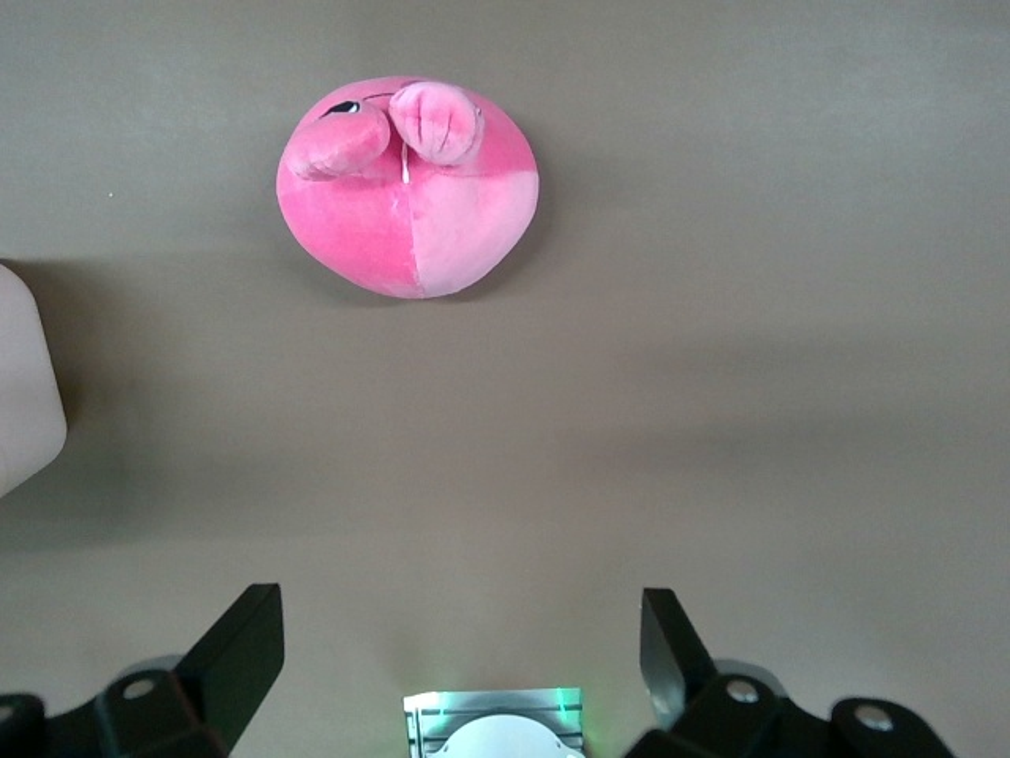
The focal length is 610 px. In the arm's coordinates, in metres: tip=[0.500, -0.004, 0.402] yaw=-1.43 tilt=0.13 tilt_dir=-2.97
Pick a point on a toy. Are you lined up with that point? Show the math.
Toy: pixel (407, 182)
Where the gripper would land: (490, 338)
Gap right in the picture ≈ -0.047 m
Gap up in the picture ≈ 0.125 m
Picture right, in the arm's axes = (cos(yaw), sin(yaw)) = (cos(-1.43), sin(-1.43)) = (0.140, -0.990)
Picture up, in the arm's axes = (-sin(yaw), cos(yaw)) = (0.990, 0.140)
Move = gap right × picture right + gap up × picture up = -0.047 × (0.140, -0.990) + 0.125 × (0.990, 0.140) = (0.117, 0.064) m
Goal = tip + move = (0.500, -0.004) + (0.117, 0.064) = (0.617, 0.060) m
Distance to move = √(0.117² + 0.064²) = 0.133 m
Lined up (within 0.02 m)? 0.133 ≥ 0.02, so no
